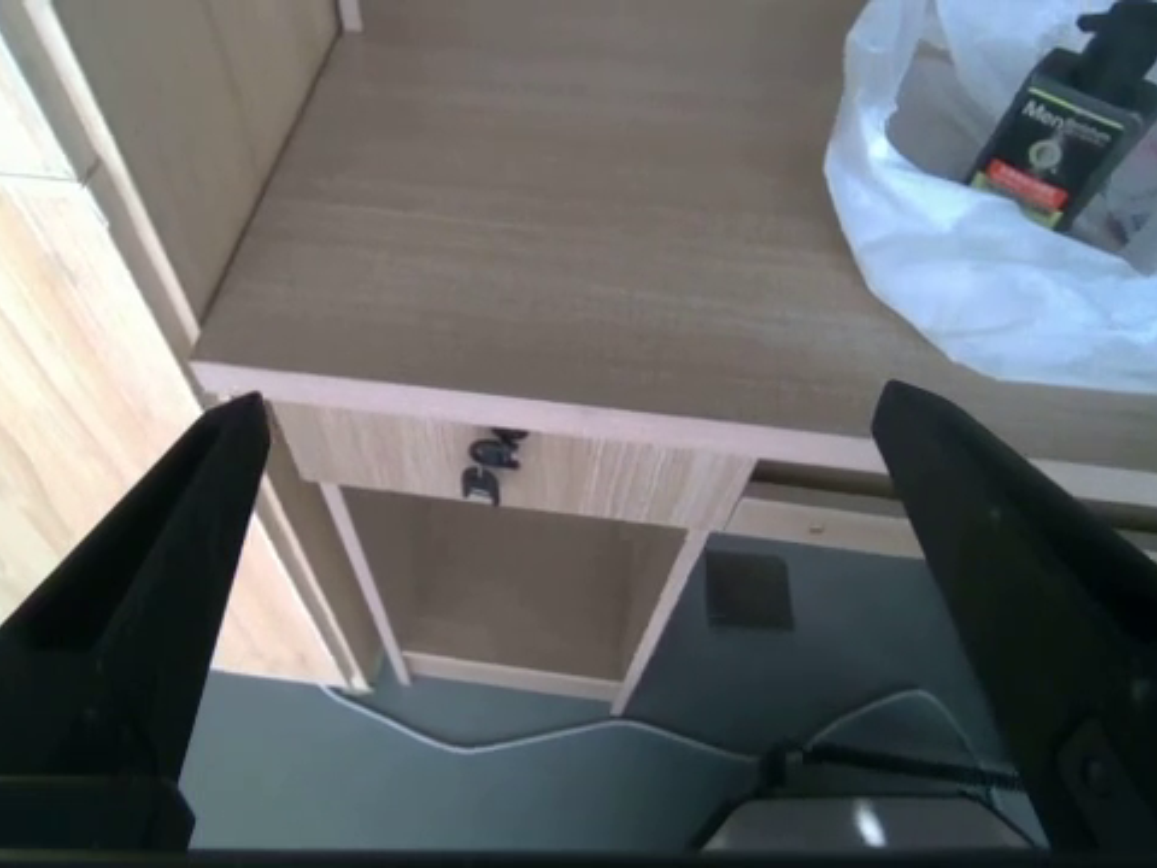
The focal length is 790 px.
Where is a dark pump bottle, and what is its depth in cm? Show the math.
Pixel: (1085, 107)
Opposite edges: (1035, 67), (1132, 147)
Apparent size = sqrt((1132 - 1035)**2 + (147 - 67)**2) = 126 px
True size ~ 6.4 cm
Distance from the camera = focal length * true size / apparent size = 790 * 6.4 / 126 = 40.1 cm
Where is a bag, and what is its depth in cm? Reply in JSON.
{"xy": [1085, 309], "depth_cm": 37.3}
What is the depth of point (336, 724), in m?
1.040
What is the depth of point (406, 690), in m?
1.065
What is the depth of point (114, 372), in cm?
45.2
